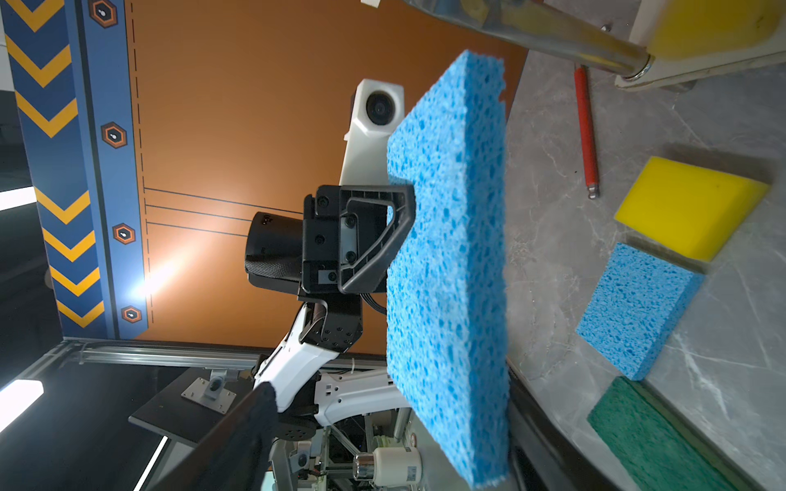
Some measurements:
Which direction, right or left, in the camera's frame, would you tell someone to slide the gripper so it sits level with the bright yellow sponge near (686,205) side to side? right
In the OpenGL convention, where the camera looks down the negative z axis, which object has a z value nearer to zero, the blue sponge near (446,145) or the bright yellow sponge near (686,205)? the blue sponge
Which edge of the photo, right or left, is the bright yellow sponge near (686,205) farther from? left
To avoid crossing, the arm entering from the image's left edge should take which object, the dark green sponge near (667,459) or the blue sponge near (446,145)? the blue sponge
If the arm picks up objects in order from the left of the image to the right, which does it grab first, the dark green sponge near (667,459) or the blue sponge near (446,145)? the blue sponge
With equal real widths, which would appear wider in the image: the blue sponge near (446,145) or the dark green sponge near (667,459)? the blue sponge
